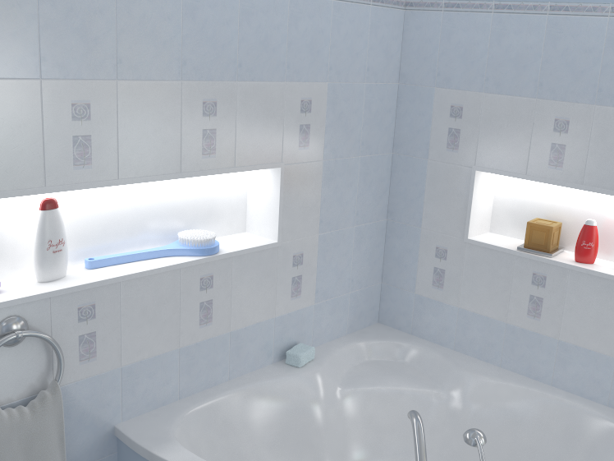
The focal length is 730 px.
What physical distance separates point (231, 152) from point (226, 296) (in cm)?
58

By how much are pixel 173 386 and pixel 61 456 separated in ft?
1.65

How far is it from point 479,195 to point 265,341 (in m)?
1.17

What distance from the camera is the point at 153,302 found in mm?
2672

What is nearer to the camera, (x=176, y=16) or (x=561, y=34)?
(x=176, y=16)

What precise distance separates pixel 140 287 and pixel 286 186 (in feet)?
2.51

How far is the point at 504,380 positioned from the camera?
125 inches

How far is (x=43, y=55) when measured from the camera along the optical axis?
219 centimetres

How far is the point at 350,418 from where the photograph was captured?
319 cm

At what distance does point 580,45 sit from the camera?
2.83 meters

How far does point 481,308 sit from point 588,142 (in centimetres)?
91

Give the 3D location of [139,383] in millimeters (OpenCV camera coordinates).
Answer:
(-614, 561, 2703)

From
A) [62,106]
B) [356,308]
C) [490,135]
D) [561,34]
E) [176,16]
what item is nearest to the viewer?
[62,106]

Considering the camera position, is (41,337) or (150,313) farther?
(150,313)

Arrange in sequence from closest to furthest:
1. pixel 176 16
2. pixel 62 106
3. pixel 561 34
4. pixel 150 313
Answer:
1. pixel 62 106
2. pixel 176 16
3. pixel 150 313
4. pixel 561 34

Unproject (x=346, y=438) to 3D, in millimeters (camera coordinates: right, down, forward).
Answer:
(175, 912, 3176)

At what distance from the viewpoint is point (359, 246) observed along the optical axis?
3.50 meters

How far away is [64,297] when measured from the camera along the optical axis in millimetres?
2407

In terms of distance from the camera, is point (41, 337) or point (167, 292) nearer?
point (41, 337)

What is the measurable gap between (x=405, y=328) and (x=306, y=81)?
137 cm

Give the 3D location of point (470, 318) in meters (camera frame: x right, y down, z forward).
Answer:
(0.77, 0.41, 3.37)

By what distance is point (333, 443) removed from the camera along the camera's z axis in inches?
123

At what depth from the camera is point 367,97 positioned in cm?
331
